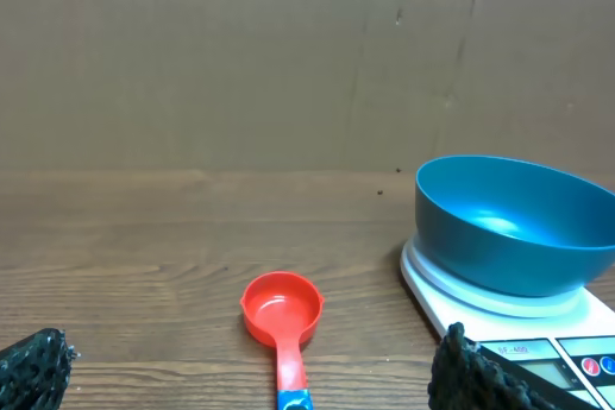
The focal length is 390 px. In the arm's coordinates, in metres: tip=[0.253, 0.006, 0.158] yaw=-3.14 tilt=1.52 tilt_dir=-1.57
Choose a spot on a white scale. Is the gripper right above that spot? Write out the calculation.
White scale: at (558, 333)
Spot straight below the gripper: below the image
Offset right in the image ≈ 0.240 m
Offset up in the image ≈ 0.149 m
Image right, in the arm's axes = (cos(yaw), sin(yaw)) = (cos(-3.14), sin(-3.14)) = (-1.000, -0.002)
Image up, in the arm's axes = (-sin(yaw), cos(yaw)) = (0.002, -1.000)
Move = offset right * image right + offset up * image up = 0.240 * (-1.000, -0.002) + 0.149 * (0.002, -1.000) = (-0.240, -0.149) m
Target = tip + move = (0.253, 0.006) + (-0.240, -0.149) = (0.013, -0.143) m
Distance to move = sqrt((-0.240)^2 + (-0.149)^2) = 0.282 m
Lined up (within 0.02 m)? 0.282 >= 0.02, so no
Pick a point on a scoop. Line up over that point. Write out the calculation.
Scoop: at (283, 301)
Spot straight below the gripper: below the image
Offset right in the image ≈ 0.029 m
Offset up in the image ≈ 0.192 m
Image right, in the arm's axes = (cos(yaw), sin(yaw)) = (cos(-3.14), sin(-3.14)) = (-1.000, -0.002)
Image up, in the arm's axes = (-sin(yaw), cos(yaw)) = (0.002, -1.000)
Move = offset right * image right + offset up * image up = 0.029 * (-1.000, -0.002) + 0.192 * (0.002, -1.000) = (-0.029, -0.192) m
Target = tip + move = (0.253, 0.006) + (-0.029, -0.192) = (0.224, -0.186) m
Distance to move = sqrt((-0.029)^2 + (-0.192)^2) = 0.194 m
Lined up to begin with (within 0.02 m)? 0.194 >= 0.02, so no
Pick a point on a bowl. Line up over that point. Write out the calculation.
Bowl: at (482, 197)
Spot straight below the gripper: below the image
Offset right in the image ≈ 0.239 m
Offset up in the image ≈ 0.295 m
Image right, in the arm's axes = (cos(yaw), sin(yaw)) = (cos(-3.14), sin(-3.14)) = (-1.000, -0.002)
Image up, in the arm's axes = (-sin(yaw), cos(yaw)) = (0.002, -1.000)
Move = offset right * image right + offset up * image up = 0.239 * (-1.000, -0.002) + 0.295 * (0.002, -1.000) = (-0.238, -0.295) m
Target = tip + move = (0.253, 0.006) + (-0.238, -0.295) = (0.015, -0.289) m
Distance to move = sqrt((-0.238)^2 + (-0.295)^2) = 0.379 m
Lined up to begin with (within 0.02 m)? 0.379 >= 0.02, so no
